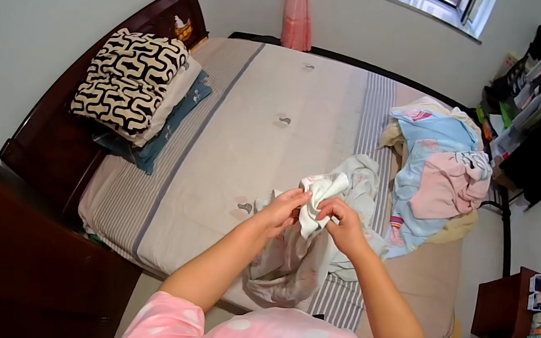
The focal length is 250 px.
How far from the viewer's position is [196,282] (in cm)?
39.7

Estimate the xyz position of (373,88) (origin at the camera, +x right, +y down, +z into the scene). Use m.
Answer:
(0.752, -0.602, 1.674)

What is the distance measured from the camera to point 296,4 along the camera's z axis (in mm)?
2012

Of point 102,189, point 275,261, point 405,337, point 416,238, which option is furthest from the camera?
point 102,189

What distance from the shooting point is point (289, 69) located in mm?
1747

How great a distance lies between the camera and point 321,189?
53.2cm

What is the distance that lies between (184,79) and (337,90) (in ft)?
3.29

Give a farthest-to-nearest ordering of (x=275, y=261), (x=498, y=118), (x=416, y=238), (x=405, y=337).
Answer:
1. (x=498, y=118)
2. (x=416, y=238)
3. (x=275, y=261)
4. (x=405, y=337)

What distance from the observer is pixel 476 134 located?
1004 millimetres

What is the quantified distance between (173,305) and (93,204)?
122.8cm

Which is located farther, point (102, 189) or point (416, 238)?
point (102, 189)

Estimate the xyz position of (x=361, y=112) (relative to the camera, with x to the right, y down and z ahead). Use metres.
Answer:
(0.583, -0.370, 1.508)

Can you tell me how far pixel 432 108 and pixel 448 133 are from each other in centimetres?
23.3

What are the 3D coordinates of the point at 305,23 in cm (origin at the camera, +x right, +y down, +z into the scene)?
(34.9, -146.2, 219.4)

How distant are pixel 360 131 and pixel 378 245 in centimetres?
70.3

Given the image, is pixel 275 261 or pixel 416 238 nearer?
pixel 275 261

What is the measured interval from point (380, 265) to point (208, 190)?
99.5cm

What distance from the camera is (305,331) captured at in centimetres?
30.5

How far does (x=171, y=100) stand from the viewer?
3.975 ft

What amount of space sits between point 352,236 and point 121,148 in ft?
4.46

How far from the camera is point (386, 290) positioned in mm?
371

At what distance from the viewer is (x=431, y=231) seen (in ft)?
3.41

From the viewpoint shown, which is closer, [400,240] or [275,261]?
[275,261]
